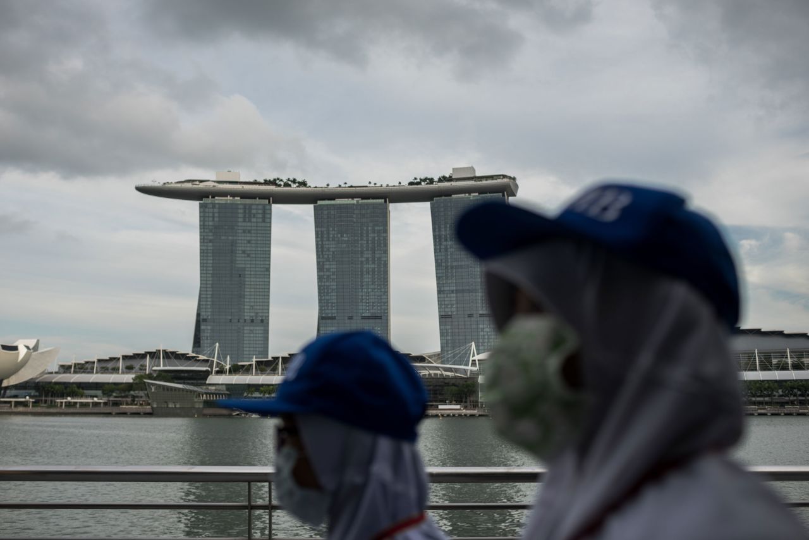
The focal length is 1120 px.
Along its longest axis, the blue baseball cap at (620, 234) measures 25.6 cm.
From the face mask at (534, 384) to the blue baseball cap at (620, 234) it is 16.6 cm.
